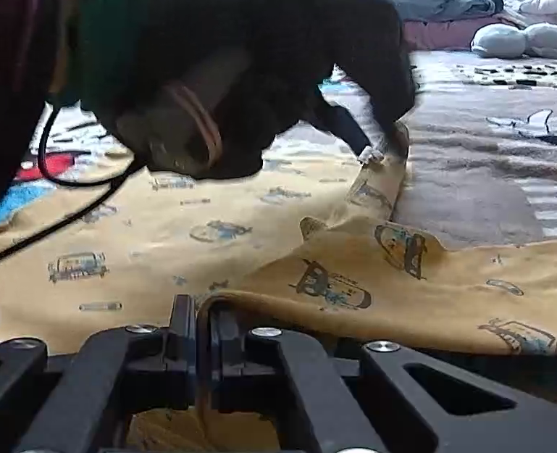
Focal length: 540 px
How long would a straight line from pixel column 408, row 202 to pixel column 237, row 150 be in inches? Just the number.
5.9
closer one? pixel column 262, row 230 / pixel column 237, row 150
pixel column 237, row 150
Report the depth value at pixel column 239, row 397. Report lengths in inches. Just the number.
3.6
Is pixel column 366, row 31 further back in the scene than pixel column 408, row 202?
No.
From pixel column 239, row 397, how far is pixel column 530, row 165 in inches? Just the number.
14.8
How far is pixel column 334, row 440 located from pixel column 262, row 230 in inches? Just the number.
10.2
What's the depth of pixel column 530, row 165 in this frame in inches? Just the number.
15.5
